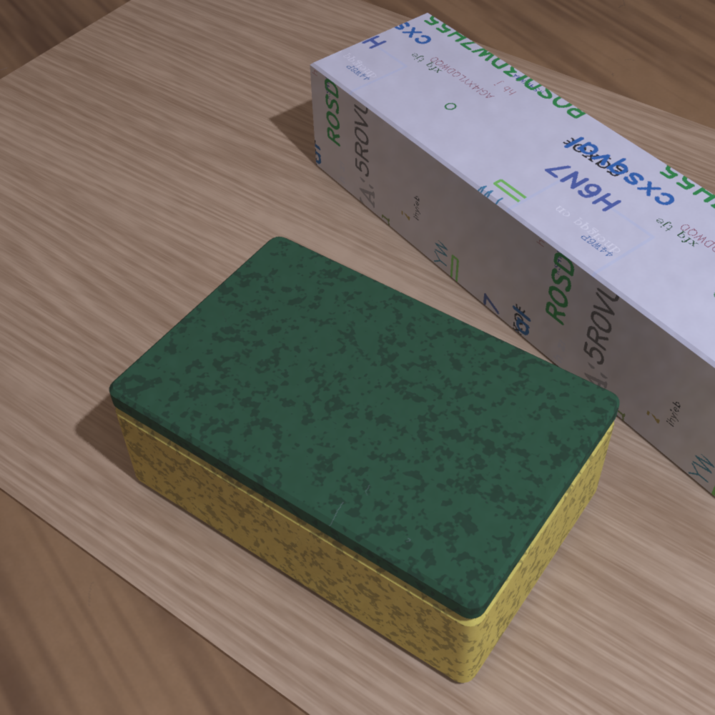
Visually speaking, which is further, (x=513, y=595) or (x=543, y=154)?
(x=543, y=154)

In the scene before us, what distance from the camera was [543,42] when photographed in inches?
14.88

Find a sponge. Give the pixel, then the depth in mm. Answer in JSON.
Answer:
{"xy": [368, 447], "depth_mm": 212}

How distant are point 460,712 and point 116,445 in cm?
10.7

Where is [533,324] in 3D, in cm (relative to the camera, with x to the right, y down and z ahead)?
(4.6, -0.9, 27.1)

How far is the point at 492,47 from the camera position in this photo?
1.235 ft

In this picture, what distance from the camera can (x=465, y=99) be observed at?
28.8cm

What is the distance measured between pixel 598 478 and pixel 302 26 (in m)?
0.225

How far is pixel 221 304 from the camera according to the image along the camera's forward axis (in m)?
0.241

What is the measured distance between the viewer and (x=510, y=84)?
0.958 ft

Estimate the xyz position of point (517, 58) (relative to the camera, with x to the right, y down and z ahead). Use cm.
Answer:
(5.7, -10.7, 36.8)

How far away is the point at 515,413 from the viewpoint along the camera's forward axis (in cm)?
21.8

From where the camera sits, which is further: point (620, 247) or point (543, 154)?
point (543, 154)

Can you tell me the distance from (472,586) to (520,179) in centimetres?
11.6

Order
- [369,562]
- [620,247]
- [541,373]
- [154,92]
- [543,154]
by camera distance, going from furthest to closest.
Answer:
[154,92]
[543,154]
[620,247]
[541,373]
[369,562]

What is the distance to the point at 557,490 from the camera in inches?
8.07

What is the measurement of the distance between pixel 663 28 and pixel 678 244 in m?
0.170

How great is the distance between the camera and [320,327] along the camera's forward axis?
0.235 m
